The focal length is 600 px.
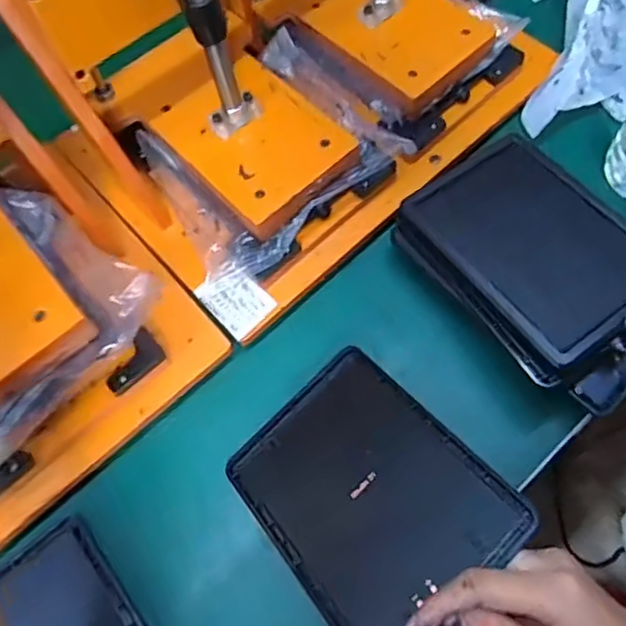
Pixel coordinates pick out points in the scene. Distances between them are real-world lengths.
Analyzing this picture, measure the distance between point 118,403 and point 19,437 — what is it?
0.068 metres

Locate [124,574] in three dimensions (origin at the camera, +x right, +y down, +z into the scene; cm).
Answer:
(-11.6, 16.0, 39.9)

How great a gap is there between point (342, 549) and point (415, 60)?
37.5 cm

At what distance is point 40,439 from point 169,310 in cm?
11.6

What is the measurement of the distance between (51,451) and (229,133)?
0.253 m

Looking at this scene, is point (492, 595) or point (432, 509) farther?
point (432, 509)

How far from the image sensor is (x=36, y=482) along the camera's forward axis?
40.4 cm

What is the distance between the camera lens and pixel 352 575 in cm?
41.7

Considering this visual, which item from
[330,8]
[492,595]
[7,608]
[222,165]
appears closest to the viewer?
[492,595]

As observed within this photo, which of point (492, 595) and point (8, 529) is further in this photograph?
point (8, 529)

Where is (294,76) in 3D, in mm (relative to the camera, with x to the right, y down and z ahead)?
(-15, -206, 504)

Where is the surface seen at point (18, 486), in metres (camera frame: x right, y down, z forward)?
(-0.184, 0.106, 0.401)

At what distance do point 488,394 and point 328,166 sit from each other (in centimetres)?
20.1

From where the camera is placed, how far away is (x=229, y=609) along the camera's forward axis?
1.317 ft

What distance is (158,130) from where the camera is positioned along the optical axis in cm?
45.8

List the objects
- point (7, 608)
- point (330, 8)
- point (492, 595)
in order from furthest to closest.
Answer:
1. point (330, 8)
2. point (7, 608)
3. point (492, 595)

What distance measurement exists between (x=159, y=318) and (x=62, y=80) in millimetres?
171

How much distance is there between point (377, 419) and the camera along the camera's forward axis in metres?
0.441

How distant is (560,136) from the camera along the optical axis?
489 millimetres

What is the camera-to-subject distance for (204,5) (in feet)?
1.162

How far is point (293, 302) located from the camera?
0.449 m

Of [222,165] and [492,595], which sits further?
[222,165]

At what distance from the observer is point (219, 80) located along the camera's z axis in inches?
16.24
